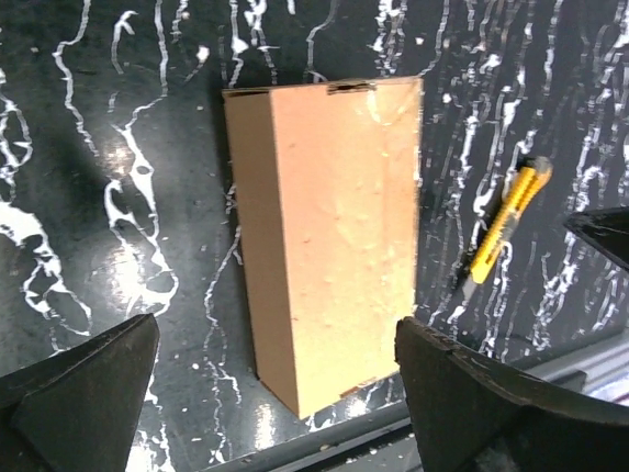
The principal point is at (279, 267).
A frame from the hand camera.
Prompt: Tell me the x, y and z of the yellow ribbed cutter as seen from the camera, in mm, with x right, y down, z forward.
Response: (229, -83, 380)

